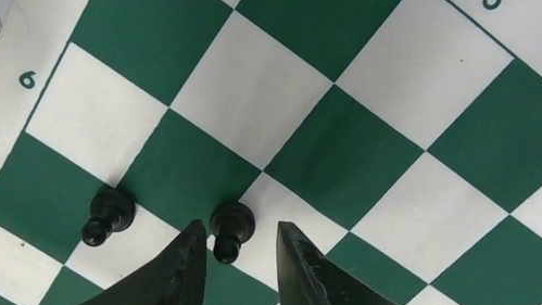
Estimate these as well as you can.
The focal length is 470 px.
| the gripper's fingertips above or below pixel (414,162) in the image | Below. |
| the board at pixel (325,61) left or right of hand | Right. |
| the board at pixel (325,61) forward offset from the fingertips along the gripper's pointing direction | 3.3 centimeters. |
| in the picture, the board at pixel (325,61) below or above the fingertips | Above. |
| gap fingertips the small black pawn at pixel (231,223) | 0.8 centimeters. |
